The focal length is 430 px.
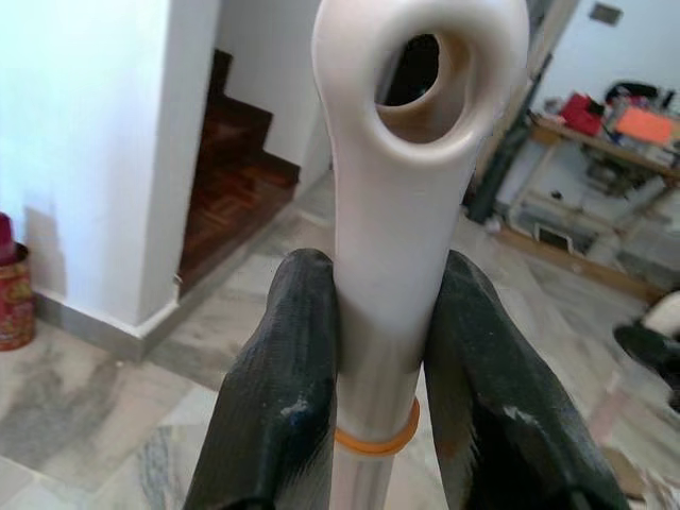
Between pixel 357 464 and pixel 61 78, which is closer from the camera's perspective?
pixel 357 464

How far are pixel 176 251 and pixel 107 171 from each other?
243mm

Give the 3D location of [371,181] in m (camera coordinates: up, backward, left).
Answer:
(0.011, -0.063, -0.004)

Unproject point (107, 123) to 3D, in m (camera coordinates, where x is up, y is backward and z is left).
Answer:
(0.241, -0.798, 0.436)

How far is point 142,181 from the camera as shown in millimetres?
828

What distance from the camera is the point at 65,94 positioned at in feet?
2.60

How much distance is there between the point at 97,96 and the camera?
781mm

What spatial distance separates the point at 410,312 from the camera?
76mm

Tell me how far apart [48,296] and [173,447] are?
46.1 cm

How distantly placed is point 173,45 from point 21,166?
1.424ft

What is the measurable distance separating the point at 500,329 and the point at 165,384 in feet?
3.49

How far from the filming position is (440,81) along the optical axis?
0.07 meters

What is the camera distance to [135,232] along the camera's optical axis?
2.869ft

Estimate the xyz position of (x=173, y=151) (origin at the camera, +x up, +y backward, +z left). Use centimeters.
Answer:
(20.1, -84.9, 33.3)

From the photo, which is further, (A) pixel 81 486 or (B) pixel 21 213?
(B) pixel 21 213

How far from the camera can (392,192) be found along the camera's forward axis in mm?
63

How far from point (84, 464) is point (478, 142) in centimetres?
99.2

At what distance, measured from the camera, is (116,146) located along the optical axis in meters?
0.81

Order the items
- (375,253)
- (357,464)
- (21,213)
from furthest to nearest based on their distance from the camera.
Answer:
(21,213) → (357,464) → (375,253)

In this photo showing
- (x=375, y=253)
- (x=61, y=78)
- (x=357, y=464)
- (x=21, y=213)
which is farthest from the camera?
(x=21, y=213)

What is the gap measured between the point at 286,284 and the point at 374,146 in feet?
0.10

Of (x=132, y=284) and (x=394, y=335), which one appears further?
(x=132, y=284)

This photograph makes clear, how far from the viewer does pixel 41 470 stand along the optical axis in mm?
785
